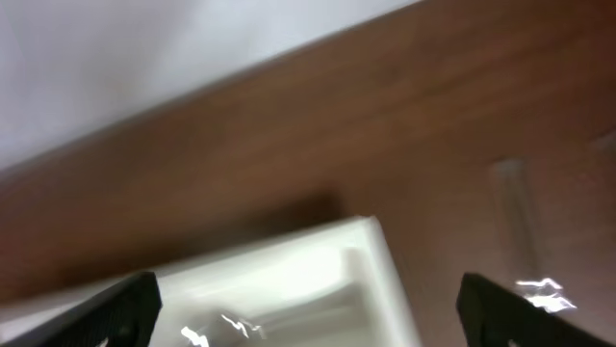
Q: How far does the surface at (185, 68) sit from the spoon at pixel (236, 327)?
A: 30 cm or so.
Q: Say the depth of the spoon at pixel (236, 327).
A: Its depth is about 34 cm.
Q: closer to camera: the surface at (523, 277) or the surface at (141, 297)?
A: The surface at (141, 297) sits closer.
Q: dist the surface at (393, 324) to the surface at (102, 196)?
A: 37 cm or so.
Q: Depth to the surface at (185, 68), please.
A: Estimated at 37 cm.
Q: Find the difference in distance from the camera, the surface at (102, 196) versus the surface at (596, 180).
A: Estimated 9 cm.
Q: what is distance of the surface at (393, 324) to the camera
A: It's about 28 cm away.
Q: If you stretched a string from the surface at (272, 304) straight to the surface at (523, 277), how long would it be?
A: Looks like 25 cm.
